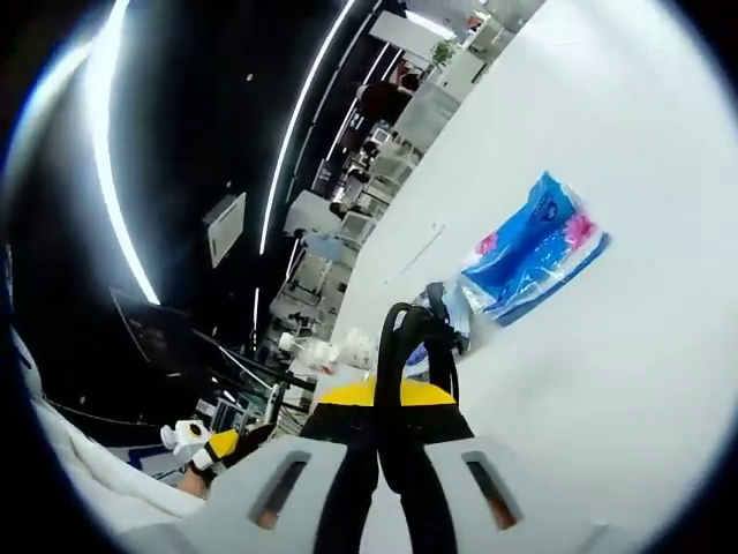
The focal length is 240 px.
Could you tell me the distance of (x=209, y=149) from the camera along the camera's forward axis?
2.15 m

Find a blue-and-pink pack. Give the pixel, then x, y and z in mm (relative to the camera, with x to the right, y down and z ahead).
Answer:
[536,248], at (135, -18, 181)

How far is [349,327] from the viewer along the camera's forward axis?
2.479ft

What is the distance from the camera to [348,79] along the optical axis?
4323 mm

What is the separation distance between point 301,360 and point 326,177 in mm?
3628

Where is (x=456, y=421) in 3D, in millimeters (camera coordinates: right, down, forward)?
(26, 53, 70)

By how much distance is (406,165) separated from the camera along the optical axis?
265.6cm

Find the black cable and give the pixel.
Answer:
(404,329)

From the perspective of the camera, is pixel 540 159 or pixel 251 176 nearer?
pixel 540 159

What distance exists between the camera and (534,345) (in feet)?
0.50

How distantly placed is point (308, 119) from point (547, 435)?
5.77 metres

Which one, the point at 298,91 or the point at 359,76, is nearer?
the point at 298,91

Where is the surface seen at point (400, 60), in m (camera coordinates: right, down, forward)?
(0.453, -4.864, 4.091)

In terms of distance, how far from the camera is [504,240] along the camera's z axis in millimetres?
202

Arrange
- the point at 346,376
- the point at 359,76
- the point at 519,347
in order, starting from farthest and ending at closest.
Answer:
1. the point at 359,76
2. the point at 346,376
3. the point at 519,347

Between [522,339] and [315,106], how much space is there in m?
5.75

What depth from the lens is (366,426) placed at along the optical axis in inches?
2.69

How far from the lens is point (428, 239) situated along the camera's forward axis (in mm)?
467

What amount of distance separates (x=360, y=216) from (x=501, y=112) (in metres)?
2.78
